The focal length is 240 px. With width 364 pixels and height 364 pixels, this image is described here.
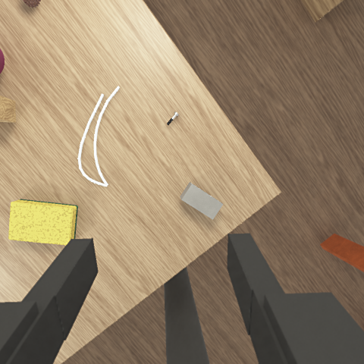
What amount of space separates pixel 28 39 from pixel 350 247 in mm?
1541

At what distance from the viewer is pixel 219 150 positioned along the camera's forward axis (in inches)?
16.03

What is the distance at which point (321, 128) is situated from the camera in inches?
53.27

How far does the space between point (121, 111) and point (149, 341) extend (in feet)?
4.780

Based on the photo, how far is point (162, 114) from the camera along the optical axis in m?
0.392

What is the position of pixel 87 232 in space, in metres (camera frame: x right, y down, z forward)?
(-0.160, 0.086, 0.402)

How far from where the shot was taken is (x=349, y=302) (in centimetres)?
149.2

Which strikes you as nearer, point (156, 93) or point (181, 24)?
point (156, 93)

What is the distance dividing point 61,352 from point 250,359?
1456 mm

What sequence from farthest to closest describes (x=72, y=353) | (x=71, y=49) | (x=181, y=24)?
(x=181, y=24)
(x=72, y=353)
(x=71, y=49)

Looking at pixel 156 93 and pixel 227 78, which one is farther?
pixel 227 78

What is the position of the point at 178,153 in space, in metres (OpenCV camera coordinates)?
(-0.006, -0.048, 0.401)

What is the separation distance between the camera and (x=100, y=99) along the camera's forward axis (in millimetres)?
376

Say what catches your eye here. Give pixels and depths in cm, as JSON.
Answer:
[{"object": "block", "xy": [201, 200], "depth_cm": 38.4}, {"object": "bolt", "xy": [173, 117], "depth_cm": 38.7}, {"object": "sponge", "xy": [42, 221], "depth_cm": 36.7}]

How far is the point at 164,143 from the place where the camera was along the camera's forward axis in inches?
15.64

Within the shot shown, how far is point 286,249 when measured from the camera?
55.73 inches

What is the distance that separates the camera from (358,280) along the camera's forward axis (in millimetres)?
1481

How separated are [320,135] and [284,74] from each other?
15.34 inches
